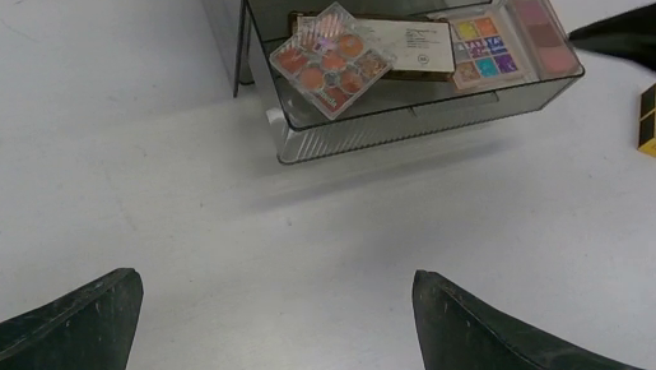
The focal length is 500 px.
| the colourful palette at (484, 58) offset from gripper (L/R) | right 163 millimetres |
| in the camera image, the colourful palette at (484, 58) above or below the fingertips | above |
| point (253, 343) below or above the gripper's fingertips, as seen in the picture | below |
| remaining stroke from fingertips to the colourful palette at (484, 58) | 290 millimetres |
